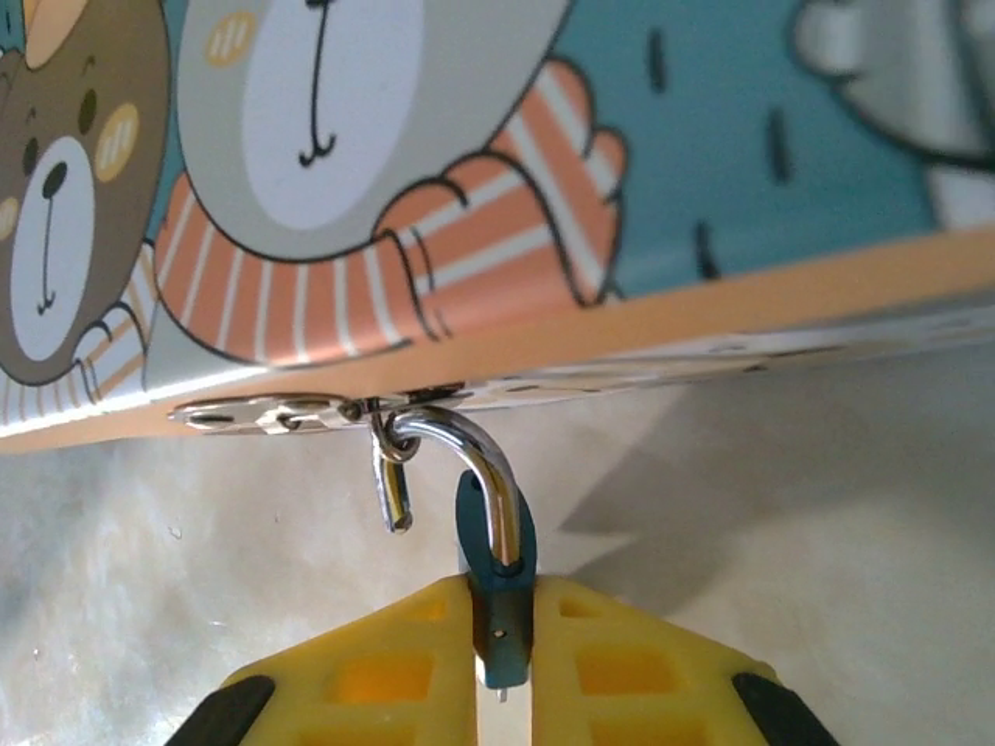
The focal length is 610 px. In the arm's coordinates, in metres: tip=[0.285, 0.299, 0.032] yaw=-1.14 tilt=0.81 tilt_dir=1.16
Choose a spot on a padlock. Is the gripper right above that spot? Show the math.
Padlock: at (498, 544)
Where the gripper would land: (568, 585)
Error right in the picture ≈ 0.003 m
Error up in the picture ≈ 0.011 m
Picture right, in the arm's axes = (cos(yaw), sin(yaw)) = (cos(-1.14), sin(-1.14)) = (0.418, -0.909)
Picture up, in the arm's axes = (-sin(yaw), cos(yaw)) = (0.909, 0.418)
Move = error right × picture right + error up × picture up = 0.003 × (0.418, -0.909) + 0.011 × (0.909, 0.418) = (0.011, 0.002) m
New position = tip + move = (0.285, 0.299) + (0.011, 0.002) = (0.296, 0.301) m
Distance to move = √(0.011² + 0.002²) = 0.011 m
Lined up (within 0.02 m)? 0.011 < 0.02, so yes
